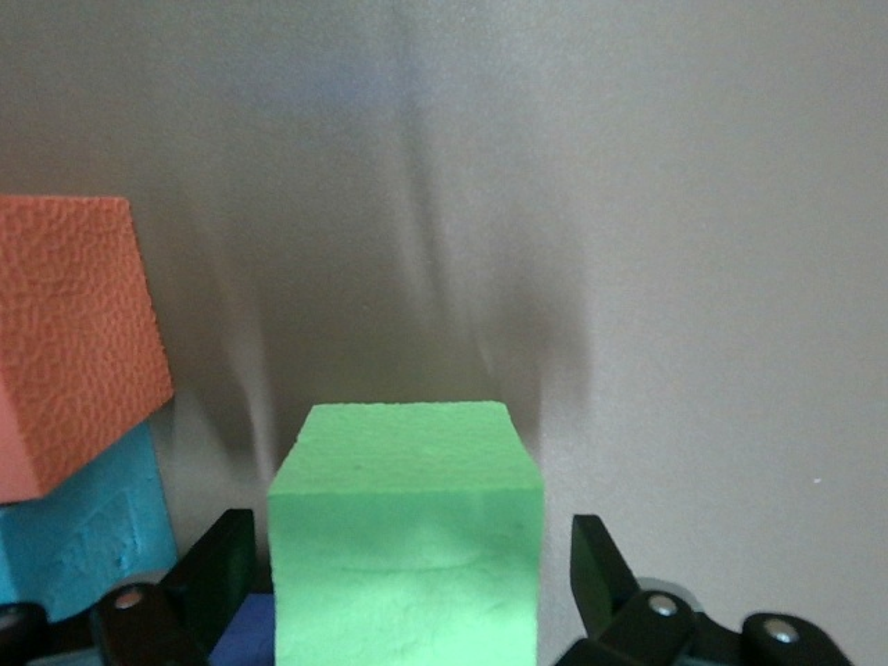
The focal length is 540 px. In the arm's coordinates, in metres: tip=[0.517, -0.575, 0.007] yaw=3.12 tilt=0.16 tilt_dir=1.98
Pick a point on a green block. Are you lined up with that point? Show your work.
Green block: pixel (405, 507)
Where the gripper would land: (414, 516)
Offset right in the picture ≈ -0.001 m
Offset up in the picture ≈ 0.040 m
Picture right, in the arm's axes = (cos(yaw), sin(yaw)) = (cos(3.12), sin(3.12)) = (-1.000, 0.022)
Picture up, in the arm's axes = (-sin(yaw), cos(yaw)) = (-0.022, -1.000)
Move = offset right * picture right + offset up * picture up = -0.001 * (-1.000, 0.022) + 0.040 * (-0.022, -1.000) = (0.000, -0.040) m
New position = tip + move = (0.517, -0.575) + (0.000, -0.040) = (0.517, -0.615) m
Distance to move = sqrt(0.000^2 + (-0.040)^2) = 0.040 m
Lined up (within 0.02 m)? 0.040 >= 0.02, so no
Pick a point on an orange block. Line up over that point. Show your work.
Orange block: pixel (85, 373)
Where the gripper would land: (414, 516)
Offset right in the picture ≈ -0.074 m
Offset up in the picture ≈ 0.063 m
Picture right, in the arm's axes = (cos(yaw), sin(yaw)) = (cos(3.12), sin(3.12)) = (-1.000, 0.022)
Picture up, in the arm's axes = (-sin(yaw), cos(yaw)) = (-0.022, -1.000)
Move = offset right * picture right + offset up * picture up = -0.074 * (-1.000, 0.022) + 0.063 * (-0.022, -1.000) = (0.073, -0.065) m
New position = tip + move = (0.517, -0.575) + (0.073, -0.065) = (0.590, -0.640) m
Distance to move = sqrt(0.073^2 + (-0.065)^2) = 0.098 m
Already lined up (within 0.02 m)? 0.098 >= 0.02, so no
